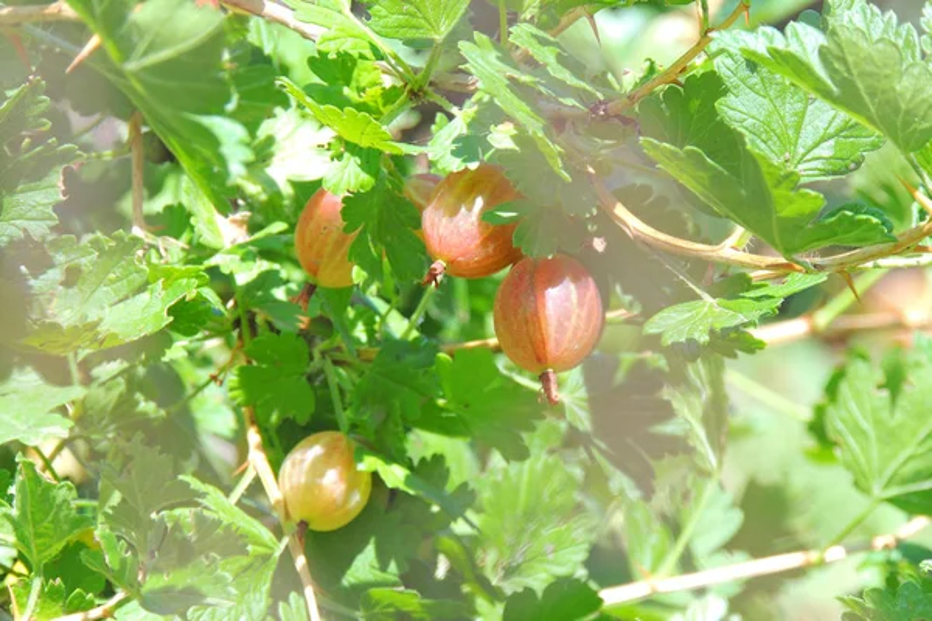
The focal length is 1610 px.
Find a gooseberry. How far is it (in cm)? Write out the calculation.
Position in the image: (549, 317)
Endpoints: (547, 399), (552, 256)
Span in the image = √((552 - 547)² + (399 - 256)²) = 143 px
Physical span ≈ 2.4 cm
Depth = focal length × physical span / span in the image = 1610 × 2.4 / 143 = 27.0 cm
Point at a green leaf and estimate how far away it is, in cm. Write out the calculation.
Position in the image: (754, 185)
Endpoints: (667, 123), (869, 244)
Span in the image = √((869 - 667)² + (244 - 123)²) = 235 px
Physical span ≈ 3.5 cm
Depth = focal length × physical span / span in the image = 1610 × 3.5 / 235 = 24.0 cm
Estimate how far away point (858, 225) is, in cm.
23.9
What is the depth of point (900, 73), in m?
0.229
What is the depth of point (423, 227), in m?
0.267
